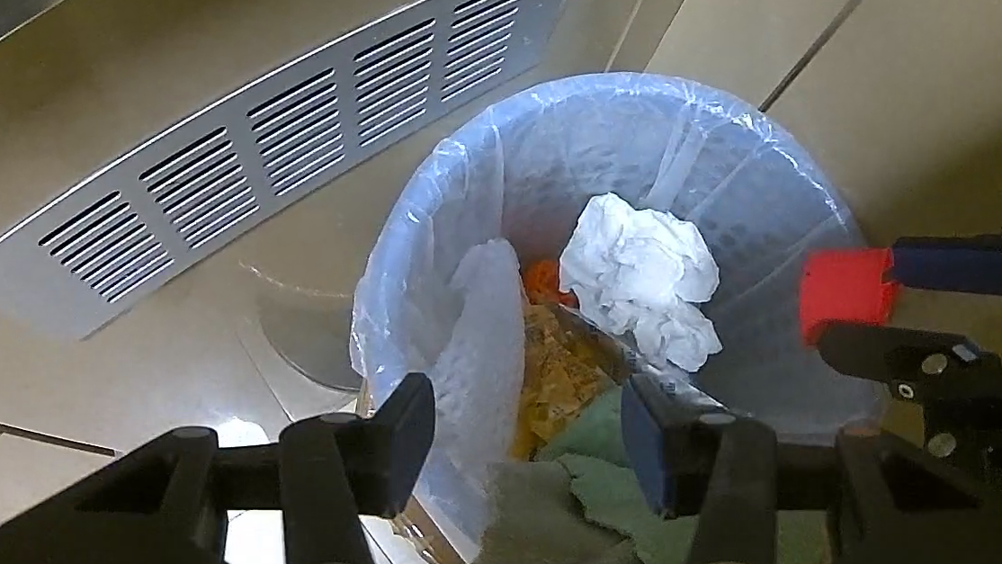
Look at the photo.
Q: width of the crumpled white paper towel seen at [639, 277]?
A: About 9.0 cm.
Q: Compare the depth of the crumpled white paper towel seen at [639, 277] and the silver vent grille seen at [280, 142]. Which is farther?
A: The crumpled white paper towel.
